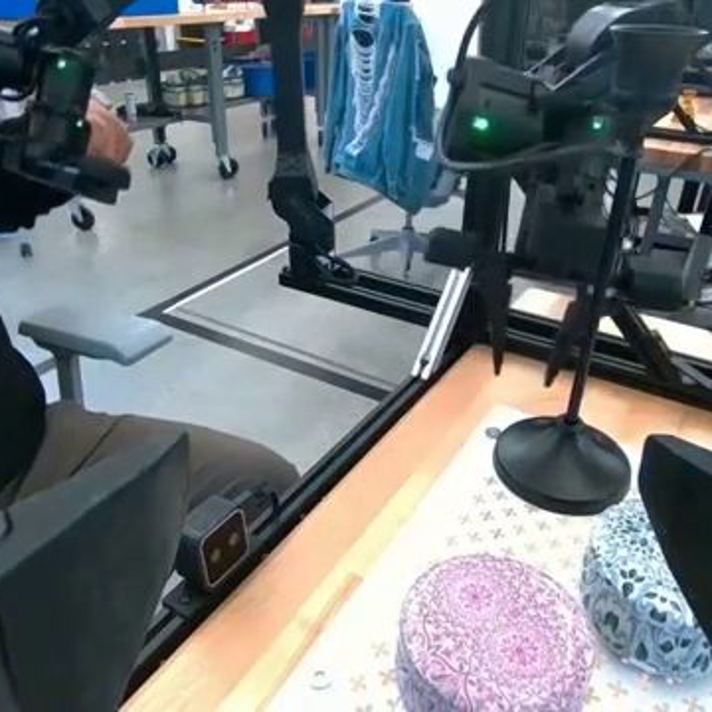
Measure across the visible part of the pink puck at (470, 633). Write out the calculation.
Real span ≈ 6.0 cm
Edges: (400, 633), (590, 633)
Apparent span = 590 − 400 = 190 px
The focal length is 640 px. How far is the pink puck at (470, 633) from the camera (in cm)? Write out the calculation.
Distance = focal length × real span / apparent span = 640 × 6.0 / 190 = 20.2 cm
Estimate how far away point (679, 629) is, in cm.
21.0
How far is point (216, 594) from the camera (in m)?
0.44
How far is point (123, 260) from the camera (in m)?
3.05
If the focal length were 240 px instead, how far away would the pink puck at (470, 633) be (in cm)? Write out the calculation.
Distance = focal length × real span / apparent span = 240 × 6.0 / 190 = 7.6 cm
